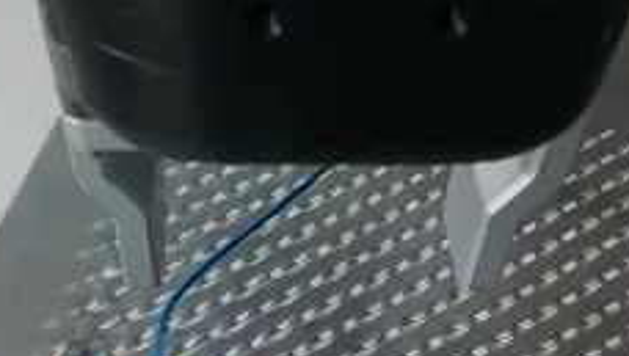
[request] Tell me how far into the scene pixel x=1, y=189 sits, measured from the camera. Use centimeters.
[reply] 43.7 centimeters.
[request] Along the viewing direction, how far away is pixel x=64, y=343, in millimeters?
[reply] 364 millimeters.
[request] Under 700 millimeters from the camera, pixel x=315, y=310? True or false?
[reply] True.
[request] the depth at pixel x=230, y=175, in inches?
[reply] 17.7 inches.
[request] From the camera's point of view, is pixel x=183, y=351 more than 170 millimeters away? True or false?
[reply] True.
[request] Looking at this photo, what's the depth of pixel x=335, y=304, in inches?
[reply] 15.6 inches.
